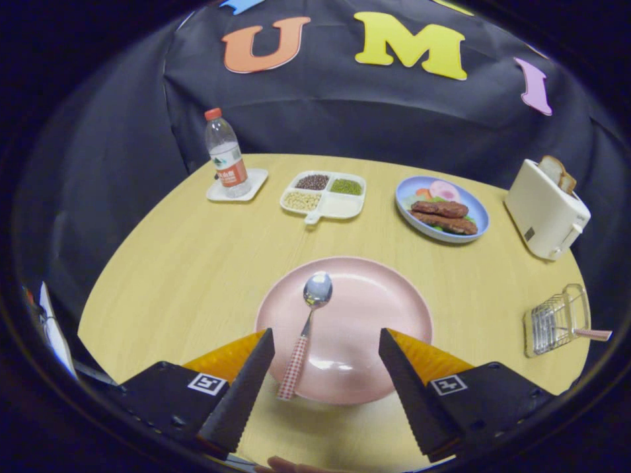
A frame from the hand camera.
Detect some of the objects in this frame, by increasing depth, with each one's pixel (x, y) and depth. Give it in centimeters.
pink plate: [343, 364], 20.4 cm
metal spoon: [318, 290], 26.2 cm
plastic water bottle: [222, 143], 32.3 cm
white divided tray: [333, 205], 39.7 cm
blue plate: [406, 190], 42.8 cm
white square plate: [257, 177], 48.0 cm

